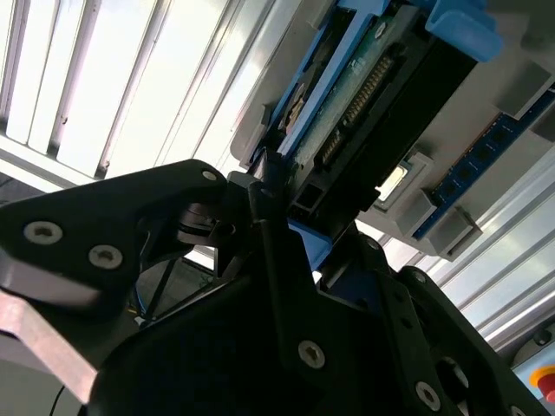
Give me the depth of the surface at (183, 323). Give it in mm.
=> 67 mm.
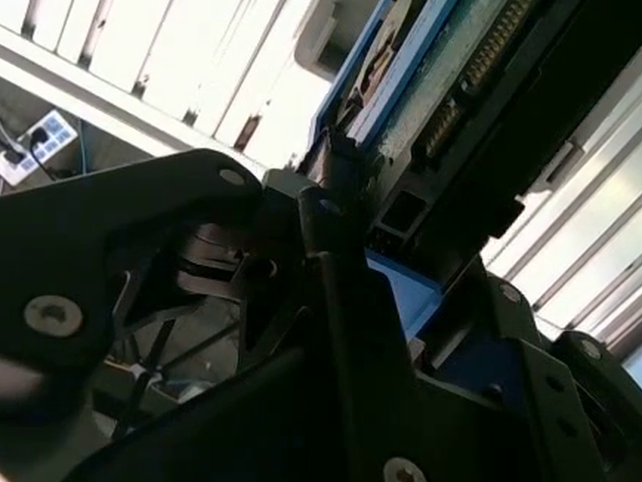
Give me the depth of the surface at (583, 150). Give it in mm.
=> 386 mm.
